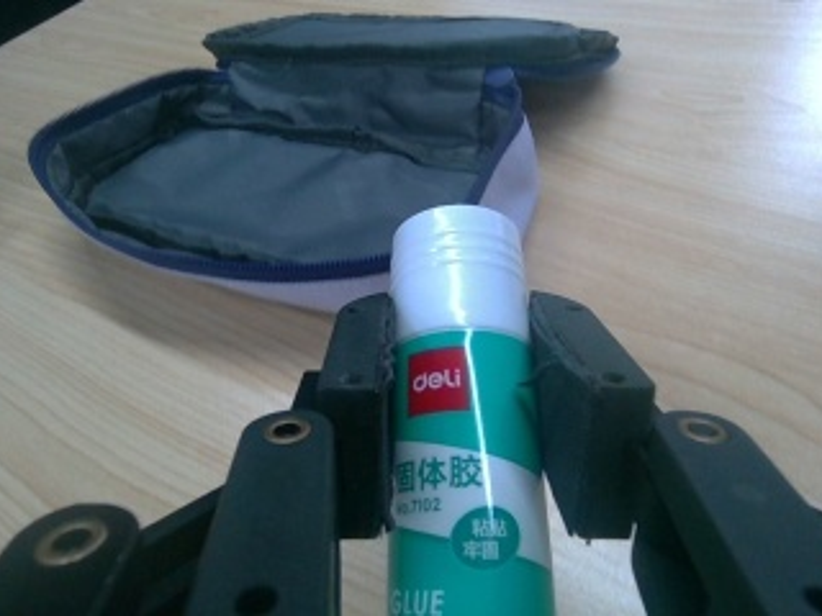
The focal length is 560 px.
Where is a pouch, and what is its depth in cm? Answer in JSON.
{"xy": [245, 173], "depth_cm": 27.2}
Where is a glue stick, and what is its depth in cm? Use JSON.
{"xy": [471, 532], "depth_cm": 7.6}
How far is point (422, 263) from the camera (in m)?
0.100
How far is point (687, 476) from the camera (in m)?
0.061
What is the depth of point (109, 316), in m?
0.237
